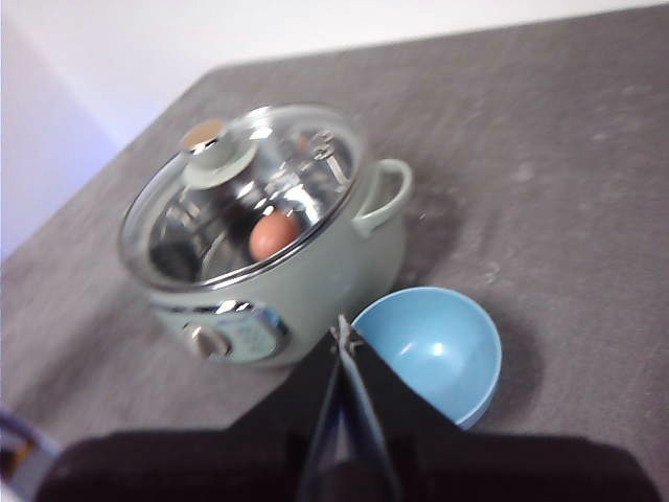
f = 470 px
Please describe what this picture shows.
A pale green electric pot with a clear lid and a brown egg visible in it sits on a grey surface next to a blue bowl, with dark gripper fingers in front.
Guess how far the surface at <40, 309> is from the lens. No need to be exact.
26 inches
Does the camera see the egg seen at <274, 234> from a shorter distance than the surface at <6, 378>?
yes
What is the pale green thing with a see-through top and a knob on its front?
An electric cooking pot
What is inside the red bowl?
The bowl is blue, and it's empty.
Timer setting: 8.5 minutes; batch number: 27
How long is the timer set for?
The timer is set for 8.5 minutes.
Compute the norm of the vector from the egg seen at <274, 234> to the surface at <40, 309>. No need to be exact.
17 inches
